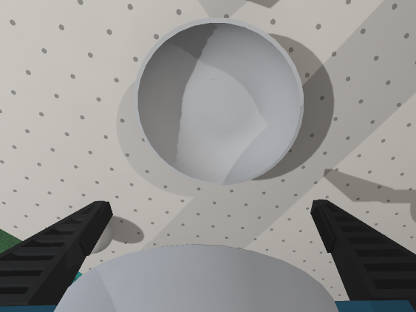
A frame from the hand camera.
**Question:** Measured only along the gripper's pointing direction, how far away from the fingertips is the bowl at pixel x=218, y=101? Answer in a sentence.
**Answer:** Along the gripper's pointing direction, the bowl at pixel x=218, y=101 lies ahead of the fingertips by 0.132 meters.

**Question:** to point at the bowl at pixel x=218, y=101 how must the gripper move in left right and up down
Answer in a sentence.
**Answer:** The lateral and vertical move bringing the gripper in line with the bowl at pixel x=218, y=101 is 0.000 meters right and 0.012 meters up.

